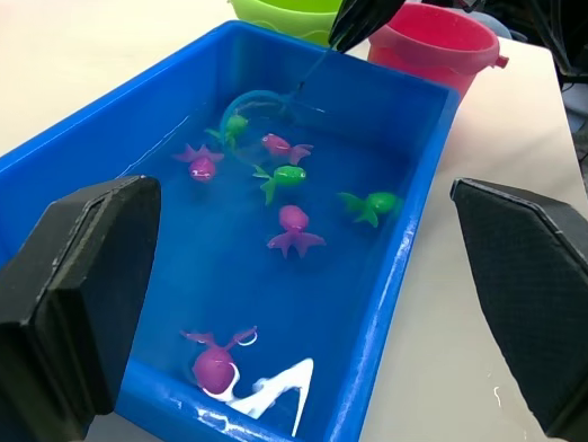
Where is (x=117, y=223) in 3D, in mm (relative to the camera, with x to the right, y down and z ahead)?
(-28, 0, 69)

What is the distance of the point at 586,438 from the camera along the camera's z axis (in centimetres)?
6.5

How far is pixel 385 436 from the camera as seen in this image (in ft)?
0.647

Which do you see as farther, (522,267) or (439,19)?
(439,19)

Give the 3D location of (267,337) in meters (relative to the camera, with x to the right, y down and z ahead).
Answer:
(-0.014, 0.058, 0.220)

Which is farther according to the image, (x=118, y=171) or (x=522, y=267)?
(x=118, y=171)

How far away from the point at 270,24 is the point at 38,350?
356 millimetres

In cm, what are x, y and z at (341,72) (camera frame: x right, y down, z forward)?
(3.7, -11.6, 34.5)

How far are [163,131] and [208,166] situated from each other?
1.63 inches

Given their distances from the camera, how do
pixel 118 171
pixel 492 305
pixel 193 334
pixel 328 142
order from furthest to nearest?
pixel 328 142, pixel 118 171, pixel 193 334, pixel 492 305

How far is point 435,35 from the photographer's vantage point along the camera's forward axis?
0.454m

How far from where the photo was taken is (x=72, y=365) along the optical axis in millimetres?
61

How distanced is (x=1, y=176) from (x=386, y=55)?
30.8 centimetres

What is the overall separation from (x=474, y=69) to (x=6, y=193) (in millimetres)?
359

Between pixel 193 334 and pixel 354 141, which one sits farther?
pixel 354 141

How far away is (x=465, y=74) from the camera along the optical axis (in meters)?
0.380

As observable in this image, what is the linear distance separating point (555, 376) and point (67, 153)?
0.773 ft

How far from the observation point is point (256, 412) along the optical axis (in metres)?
0.195

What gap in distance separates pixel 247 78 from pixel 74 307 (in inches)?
13.43

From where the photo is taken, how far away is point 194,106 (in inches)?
13.41

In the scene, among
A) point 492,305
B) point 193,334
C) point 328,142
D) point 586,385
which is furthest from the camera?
point 328,142

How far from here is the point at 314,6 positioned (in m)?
0.449

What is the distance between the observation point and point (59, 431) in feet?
0.206
